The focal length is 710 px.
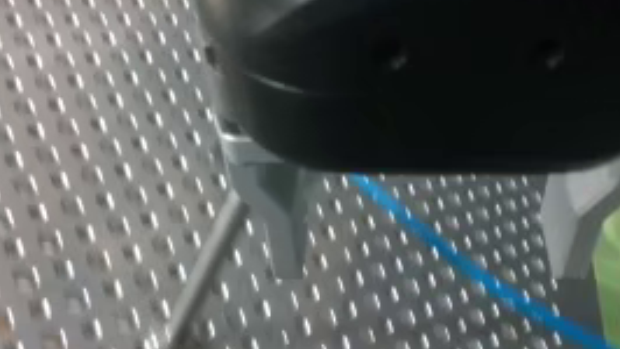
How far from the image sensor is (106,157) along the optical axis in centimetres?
33.9

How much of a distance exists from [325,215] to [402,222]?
48 mm

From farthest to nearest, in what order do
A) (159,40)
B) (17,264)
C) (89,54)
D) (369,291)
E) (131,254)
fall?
(159,40) → (89,54) → (369,291) → (131,254) → (17,264)

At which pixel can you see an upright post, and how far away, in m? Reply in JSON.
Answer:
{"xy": [206, 275], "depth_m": 0.257}

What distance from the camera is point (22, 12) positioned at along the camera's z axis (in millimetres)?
378

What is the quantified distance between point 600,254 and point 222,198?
25.2cm

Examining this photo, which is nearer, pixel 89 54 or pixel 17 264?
pixel 17 264

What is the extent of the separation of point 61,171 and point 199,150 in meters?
0.067

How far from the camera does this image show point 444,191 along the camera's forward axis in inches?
16.56

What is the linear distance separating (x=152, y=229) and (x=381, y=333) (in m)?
0.116

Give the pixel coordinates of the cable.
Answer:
(525,303)

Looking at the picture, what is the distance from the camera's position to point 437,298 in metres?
0.361

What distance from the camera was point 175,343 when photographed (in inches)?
11.21

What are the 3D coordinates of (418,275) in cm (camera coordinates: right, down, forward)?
(5.7, 5.3, 36.7)

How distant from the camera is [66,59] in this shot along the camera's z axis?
1.220 ft

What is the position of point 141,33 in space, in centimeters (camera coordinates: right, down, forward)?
(-9.1, -7.6, 40.4)

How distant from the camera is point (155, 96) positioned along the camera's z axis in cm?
37.6

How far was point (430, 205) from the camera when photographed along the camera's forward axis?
16.05 inches

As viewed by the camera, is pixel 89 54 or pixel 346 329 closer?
pixel 346 329
